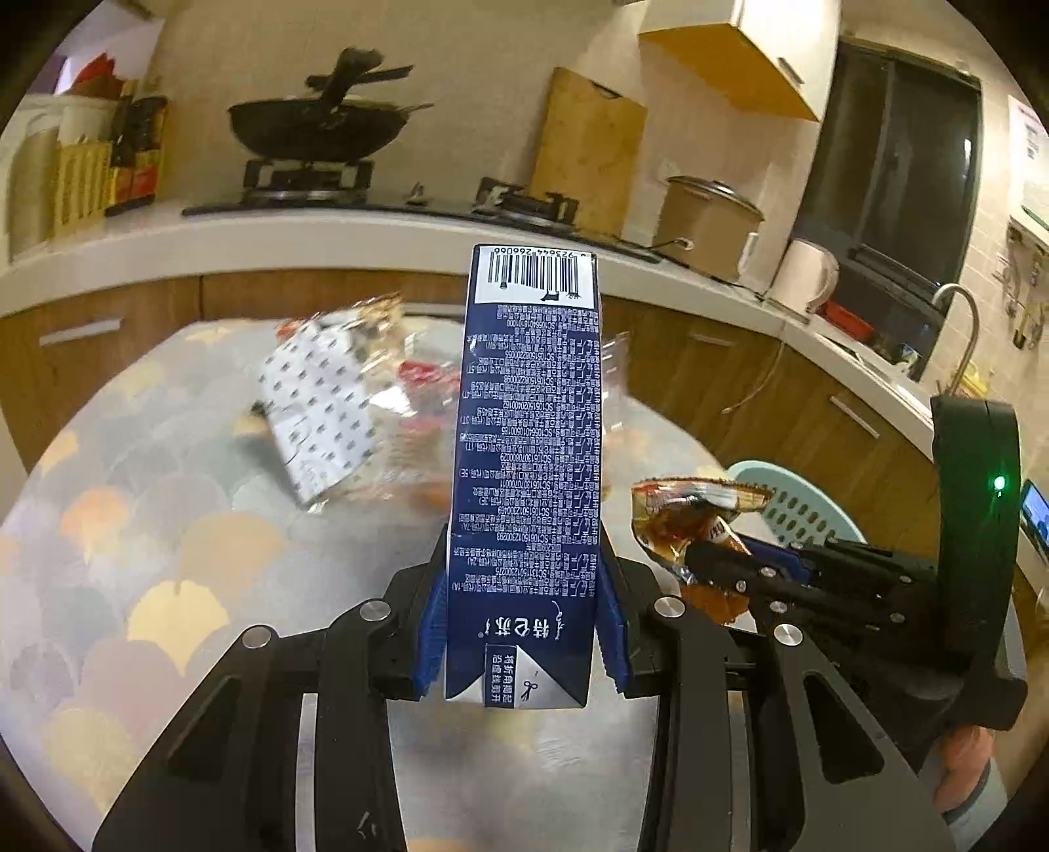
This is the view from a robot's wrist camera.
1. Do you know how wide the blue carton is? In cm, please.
Roughly 3.6 cm.
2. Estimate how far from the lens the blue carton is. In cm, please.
Roughly 9.9 cm.
